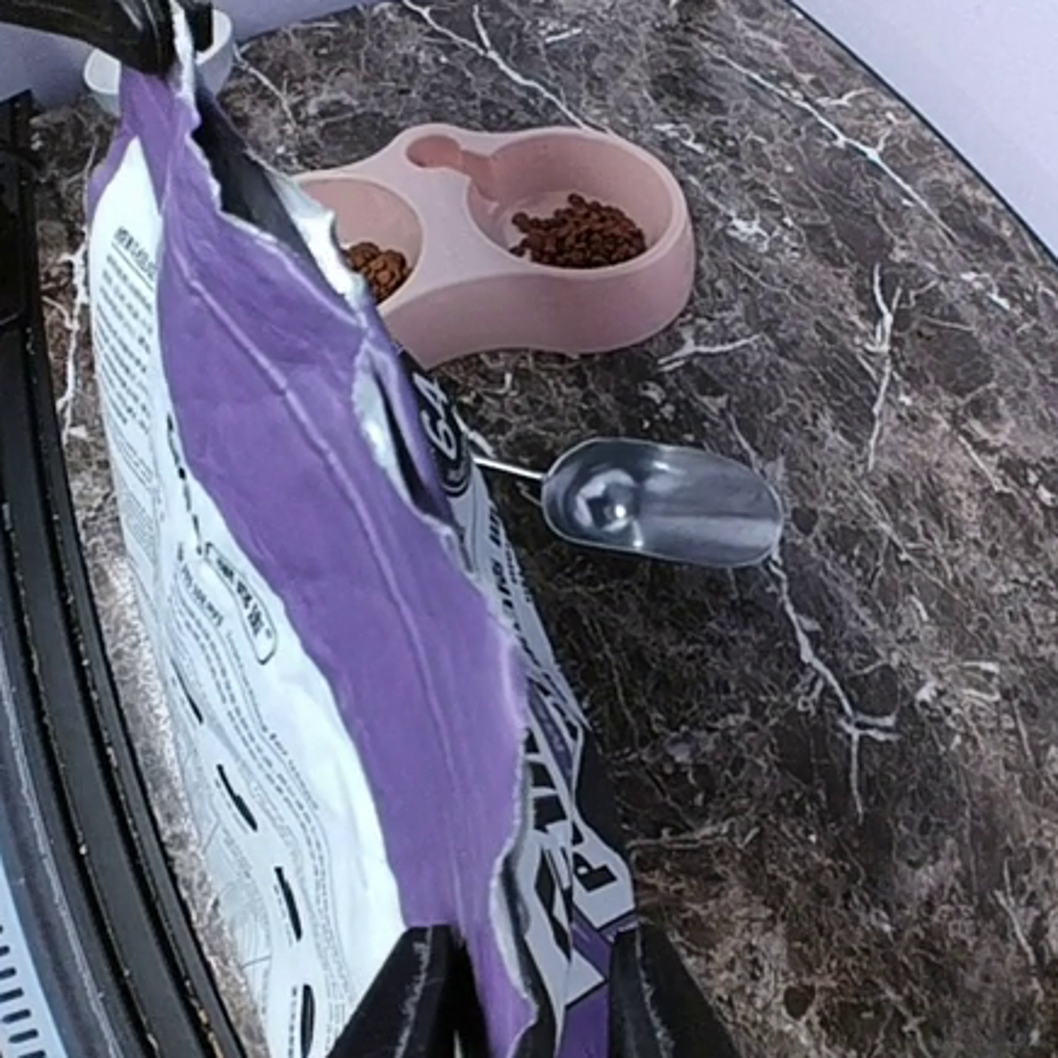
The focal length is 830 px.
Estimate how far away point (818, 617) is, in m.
0.412
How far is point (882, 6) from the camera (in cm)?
59.9
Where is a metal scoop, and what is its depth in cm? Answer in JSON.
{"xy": [653, 501], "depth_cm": 38.1}
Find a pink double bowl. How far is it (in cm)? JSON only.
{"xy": [442, 197], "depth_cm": 45.7}
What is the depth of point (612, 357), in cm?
47.3
